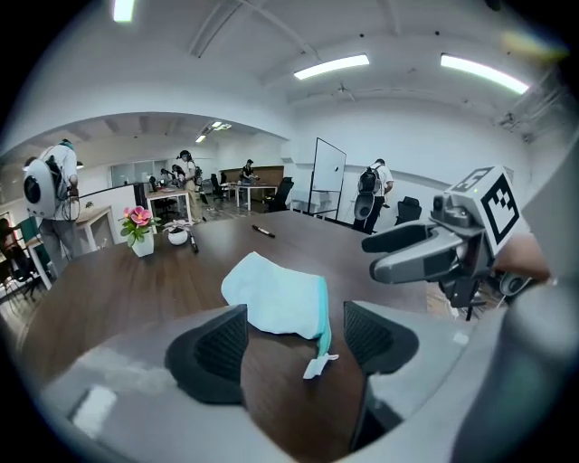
Tell me the distance from the camera to the surface at <342, 219>. I need it in m. Reply in plain English.
Approximately 2.92 metres.

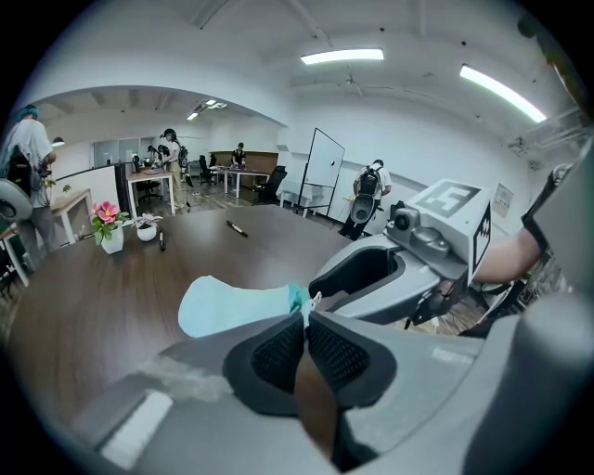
Tell me the distance from the camera to the surface at <373, 160>. I need it in m. Reply in plain English.
Approximately 2.21 metres.

